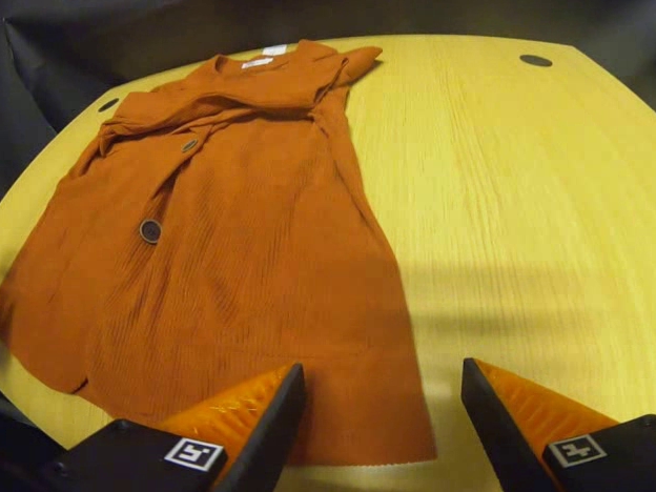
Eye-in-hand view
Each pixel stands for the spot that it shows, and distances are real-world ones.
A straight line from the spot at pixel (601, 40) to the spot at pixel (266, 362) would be 80.8 cm long.
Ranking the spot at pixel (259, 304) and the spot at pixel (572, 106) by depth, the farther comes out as the spot at pixel (572, 106).
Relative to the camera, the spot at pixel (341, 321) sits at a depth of 18.9 cm.
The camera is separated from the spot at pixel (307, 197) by 25.4 cm.
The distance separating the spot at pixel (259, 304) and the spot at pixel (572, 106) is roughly 41.1 cm.
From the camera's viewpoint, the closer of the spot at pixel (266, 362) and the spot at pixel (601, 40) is the spot at pixel (266, 362).
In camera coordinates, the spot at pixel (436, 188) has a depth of 24.3 cm.
